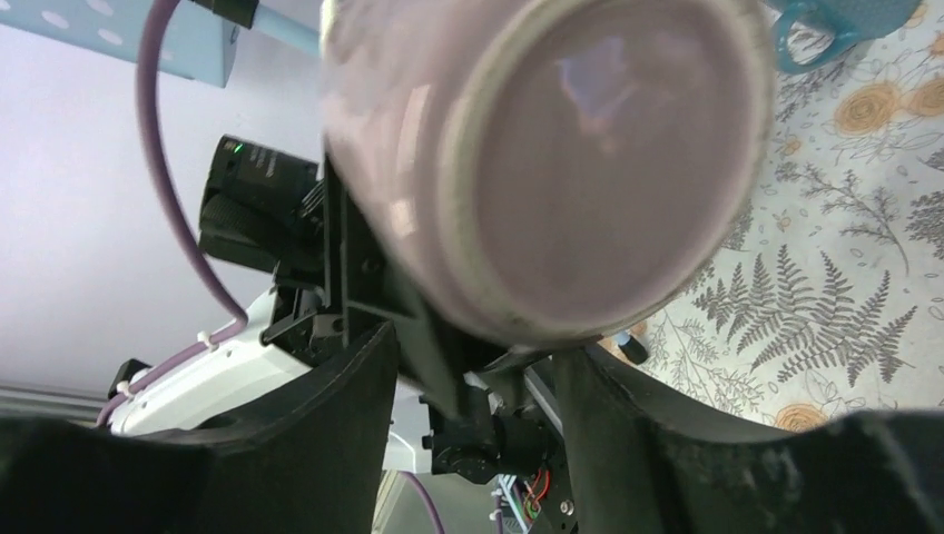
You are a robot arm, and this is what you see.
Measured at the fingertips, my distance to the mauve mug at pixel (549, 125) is 8 centimeters.
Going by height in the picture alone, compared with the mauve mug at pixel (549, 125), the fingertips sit lower.
